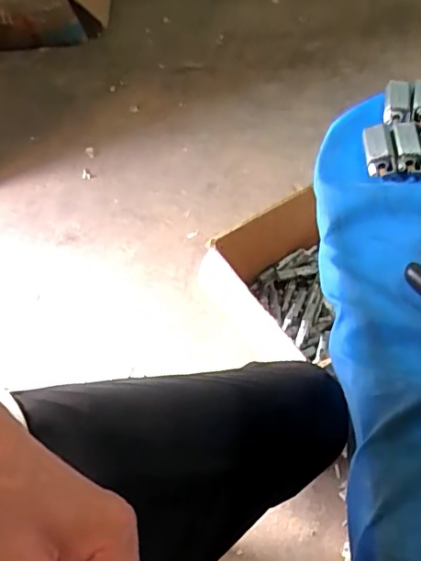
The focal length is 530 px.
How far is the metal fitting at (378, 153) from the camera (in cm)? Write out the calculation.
Edges: (375, 125), (384, 177)
Actual size ~ 3.8 cm
Apparent size = sqrt((384 - 375)**2 + (177 - 125)**2) = 53 px
Depth = focal length * actual size / apparent size = 530 * 3.8 / 53 = 38.0 cm
